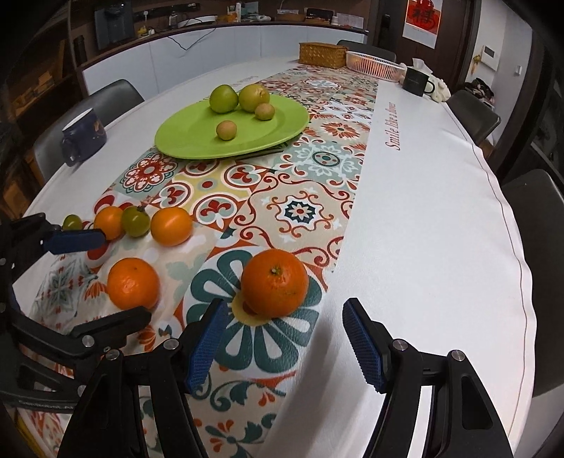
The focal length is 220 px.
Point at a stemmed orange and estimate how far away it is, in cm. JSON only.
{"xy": [274, 287], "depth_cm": 11.4}
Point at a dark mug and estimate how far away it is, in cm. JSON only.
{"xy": [417, 81], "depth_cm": 48.3}
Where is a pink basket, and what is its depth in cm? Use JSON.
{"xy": [375, 67], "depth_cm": 54.9}
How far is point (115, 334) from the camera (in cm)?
8.0
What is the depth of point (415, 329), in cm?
12.9
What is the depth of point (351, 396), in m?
0.106
